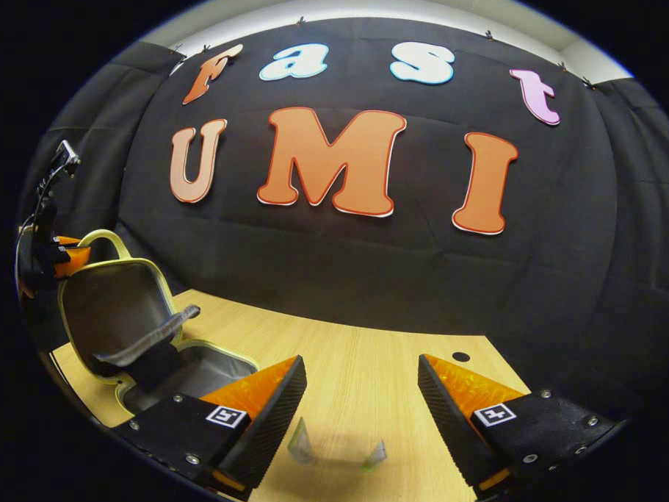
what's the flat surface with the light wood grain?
it's a wooden table.
Can you tell me which is farther away, point (420,298) or point (413,414)?
point (420,298)
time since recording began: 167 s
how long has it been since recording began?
167 seconds
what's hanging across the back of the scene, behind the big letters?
it's a black cloth backdrop.
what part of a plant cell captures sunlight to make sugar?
the chloroplast captures sunlight to make sugar.
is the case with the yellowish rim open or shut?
it's open, with its lid tilted back.
Would you say point (558,212) or point (366,414) is farther from the camera?
point (558,212)
Taking depth into account, what's the distance between point (413,414) and the wooden table at (327,344) in mm?
320 millimetres
